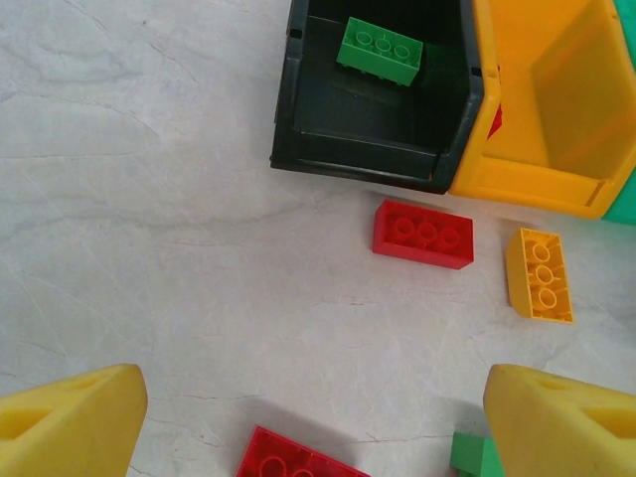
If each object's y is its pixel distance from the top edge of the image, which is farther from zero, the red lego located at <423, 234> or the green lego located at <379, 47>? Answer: The red lego
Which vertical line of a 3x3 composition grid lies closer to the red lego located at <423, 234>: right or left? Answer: Right
